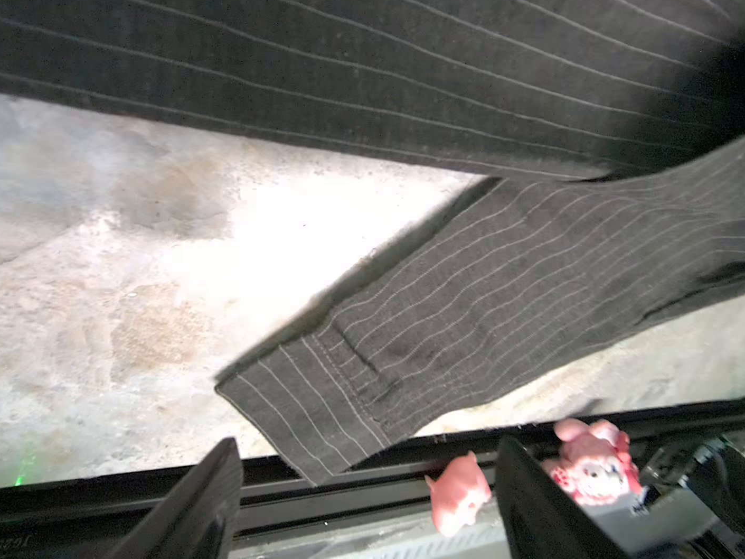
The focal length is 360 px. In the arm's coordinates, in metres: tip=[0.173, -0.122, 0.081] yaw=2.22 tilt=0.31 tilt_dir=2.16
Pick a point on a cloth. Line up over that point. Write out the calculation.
Cloth: pixel (644, 68)
Where the gripper would land: (311, 289)
Offset right in the picture ≈ 0.148 m
Offset up in the picture ≈ 0.083 m
Picture right, in the arm's axes = (cos(yaw), sin(yaw)) = (cos(2.22), sin(2.22)) = (-0.605, 0.797)
Picture up, in the arm's axes = (-sin(yaw), cos(yaw)) = (-0.797, -0.605)
Move = offset right × picture right + offset up × picture up = 0.148 × (-0.605, 0.797) + 0.083 × (-0.797, -0.605) = (-0.156, 0.068) m
New position = tip + move = (0.173, -0.122) + (-0.156, 0.068) = (0.017, -0.054) m
Length of the move = √((-0.156)² + 0.068²) = 0.170 m
Lined up before moving (within 0.02 m)? 0.170 ≥ 0.02, so no
